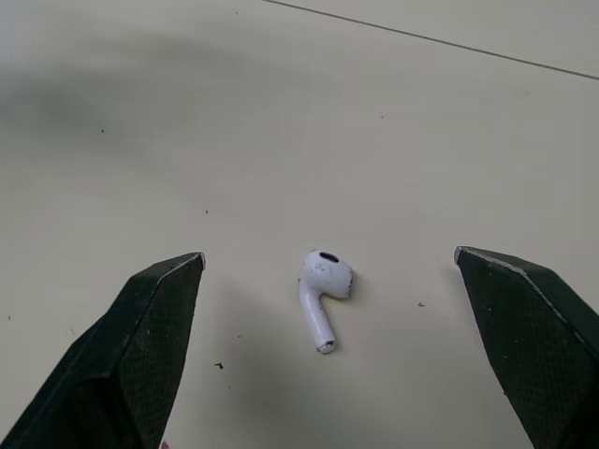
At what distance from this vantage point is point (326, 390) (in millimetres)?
101

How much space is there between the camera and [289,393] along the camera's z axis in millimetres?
101

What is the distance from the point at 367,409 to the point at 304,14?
0.742 ft

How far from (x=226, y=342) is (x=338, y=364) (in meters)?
0.03

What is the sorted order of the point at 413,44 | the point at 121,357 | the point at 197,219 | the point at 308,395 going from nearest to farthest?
the point at 121,357 < the point at 308,395 < the point at 197,219 < the point at 413,44

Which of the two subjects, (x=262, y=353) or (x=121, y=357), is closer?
(x=121, y=357)

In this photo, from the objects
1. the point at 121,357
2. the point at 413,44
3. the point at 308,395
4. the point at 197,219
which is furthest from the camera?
the point at 413,44

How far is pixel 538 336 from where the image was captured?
67 millimetres

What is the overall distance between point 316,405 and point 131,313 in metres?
0.06

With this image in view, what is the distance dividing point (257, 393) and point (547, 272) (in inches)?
3.04

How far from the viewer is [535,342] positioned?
68mm

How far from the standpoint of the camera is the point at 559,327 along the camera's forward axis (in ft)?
0.20

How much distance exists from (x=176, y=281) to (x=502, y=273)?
0.07 metres

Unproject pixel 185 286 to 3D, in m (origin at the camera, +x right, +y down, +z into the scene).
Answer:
(-0.027, 0.015, 0.089)

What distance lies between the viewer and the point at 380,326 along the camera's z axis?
11.0 cm

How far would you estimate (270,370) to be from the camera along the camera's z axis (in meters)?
0.11

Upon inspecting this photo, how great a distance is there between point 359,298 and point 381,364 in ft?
0.07

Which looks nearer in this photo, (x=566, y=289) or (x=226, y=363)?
(x=566, y=289)

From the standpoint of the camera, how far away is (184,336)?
0.09 meters

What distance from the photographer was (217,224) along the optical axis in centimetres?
13.7

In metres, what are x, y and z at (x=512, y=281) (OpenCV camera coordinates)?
(0.045, 0.011, 0.076)

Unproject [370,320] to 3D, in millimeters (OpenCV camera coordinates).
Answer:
(22, 29, 112)

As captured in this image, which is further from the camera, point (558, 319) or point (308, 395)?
point (308, 395)
